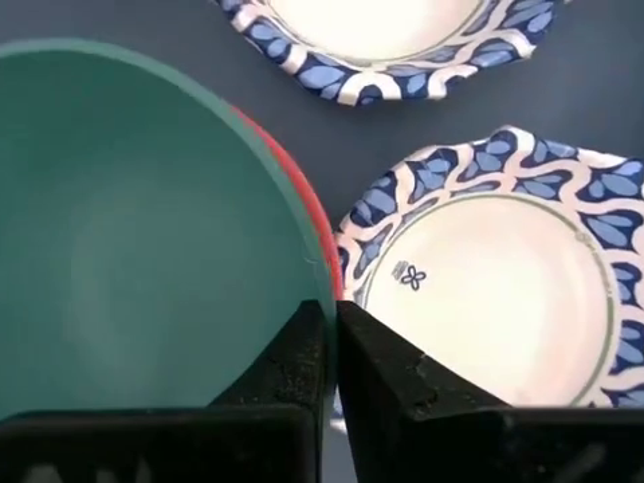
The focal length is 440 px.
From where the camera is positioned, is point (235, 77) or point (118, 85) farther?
point (235, 77)

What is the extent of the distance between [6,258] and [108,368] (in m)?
0.051

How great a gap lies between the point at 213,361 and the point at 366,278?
90mm

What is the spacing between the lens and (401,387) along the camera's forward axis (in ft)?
0.212

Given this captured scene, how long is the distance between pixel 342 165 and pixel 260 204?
98 millimetres

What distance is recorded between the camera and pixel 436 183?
0.193 meters

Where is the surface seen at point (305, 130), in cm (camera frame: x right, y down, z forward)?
(-0.9, -5.4, 21.5)

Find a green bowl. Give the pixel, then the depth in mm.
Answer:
(73, 255), 144 mm

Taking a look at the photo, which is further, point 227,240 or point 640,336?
point 640,336

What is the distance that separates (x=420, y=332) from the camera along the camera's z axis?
0.225 meters

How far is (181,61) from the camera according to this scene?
0.680 feet

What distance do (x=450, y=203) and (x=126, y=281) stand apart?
6.00 inches

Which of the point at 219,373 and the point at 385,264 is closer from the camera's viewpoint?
the point at 219,373

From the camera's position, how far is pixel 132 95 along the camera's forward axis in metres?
0.113

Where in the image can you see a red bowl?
(293, 176)

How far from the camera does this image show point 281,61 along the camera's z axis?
0.178 metres

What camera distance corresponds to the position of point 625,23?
226mm

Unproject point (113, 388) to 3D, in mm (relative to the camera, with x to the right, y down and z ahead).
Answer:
(-74, 52, 148)

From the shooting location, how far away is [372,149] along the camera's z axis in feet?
0.715
